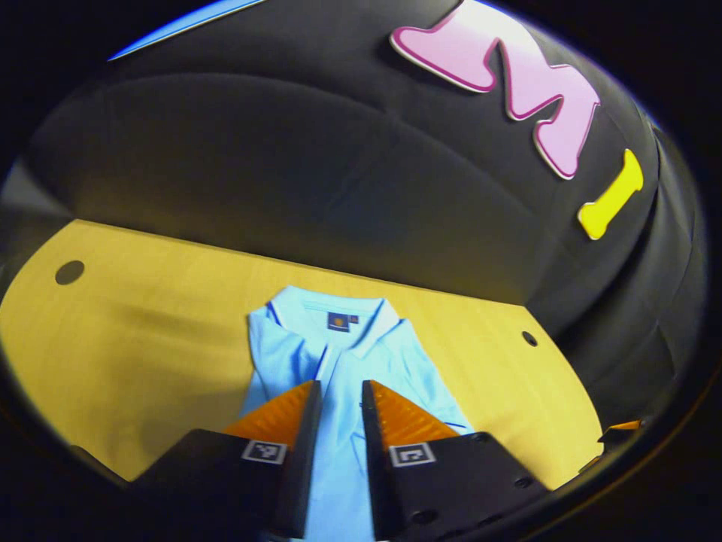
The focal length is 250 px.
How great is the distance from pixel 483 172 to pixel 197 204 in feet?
1.018

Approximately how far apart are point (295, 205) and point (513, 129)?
25.7 cm

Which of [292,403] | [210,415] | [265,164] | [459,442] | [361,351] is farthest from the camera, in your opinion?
[361,351]

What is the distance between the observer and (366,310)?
0.964ft

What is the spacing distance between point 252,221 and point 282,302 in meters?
0.106

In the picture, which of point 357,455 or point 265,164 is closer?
point 357,455

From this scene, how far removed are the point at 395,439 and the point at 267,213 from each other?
0.796ft

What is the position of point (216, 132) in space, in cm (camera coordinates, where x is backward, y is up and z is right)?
(-14.8, 13.9, -12.3)

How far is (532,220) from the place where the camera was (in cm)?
28.0

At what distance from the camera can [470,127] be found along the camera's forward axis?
17.5 cm

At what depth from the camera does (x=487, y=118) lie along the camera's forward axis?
16.7cm

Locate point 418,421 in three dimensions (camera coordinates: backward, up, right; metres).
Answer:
(-0.086, -0.076, 0.027)

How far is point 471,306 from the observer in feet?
1.329

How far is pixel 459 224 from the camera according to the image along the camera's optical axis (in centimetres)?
27.4

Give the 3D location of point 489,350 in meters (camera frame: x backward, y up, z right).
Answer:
(-0.315, -0.137, 0.200)

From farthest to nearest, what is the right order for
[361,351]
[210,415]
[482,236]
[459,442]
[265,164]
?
1. [482,236]
2. [361,351]
3. [265,164]
4. [210,415]
5. [459,442]

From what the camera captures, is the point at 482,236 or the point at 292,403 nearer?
the point at 292,403

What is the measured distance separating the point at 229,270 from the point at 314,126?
200 millimetres

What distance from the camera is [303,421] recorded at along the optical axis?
0.083 metres

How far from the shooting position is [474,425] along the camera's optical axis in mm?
189

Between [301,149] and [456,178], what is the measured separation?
15.8 centimetres

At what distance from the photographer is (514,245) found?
12.44 inches

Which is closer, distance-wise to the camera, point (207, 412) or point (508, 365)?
point (207, 412)
